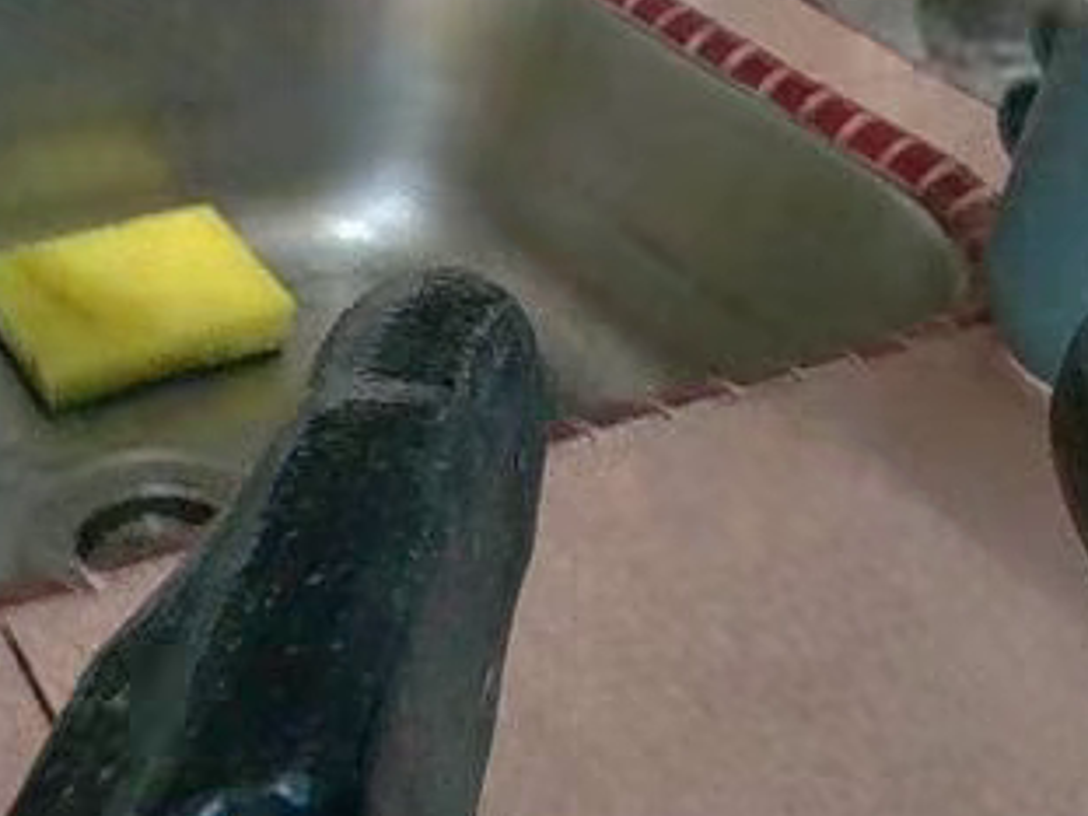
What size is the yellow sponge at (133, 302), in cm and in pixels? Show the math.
Actual span ≈ 9.6 cm
Endpoints: (1, 339), (264, 266)
Span in pixels = √((264 - 1)² + (339 - 266)²) = 273 px
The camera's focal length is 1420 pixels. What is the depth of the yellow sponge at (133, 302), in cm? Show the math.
Depth = focal length × actual span / span in pixels = 1420 × 9.6 / 273 = 49.9 cm
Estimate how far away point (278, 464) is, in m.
0.075
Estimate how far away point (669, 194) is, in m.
0.548
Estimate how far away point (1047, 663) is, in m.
0.251
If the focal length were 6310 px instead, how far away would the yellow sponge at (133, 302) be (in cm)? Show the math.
Depth = focal length × actual span / span in pixels = 6310 × 9.6 / 273 = 221.9 cm
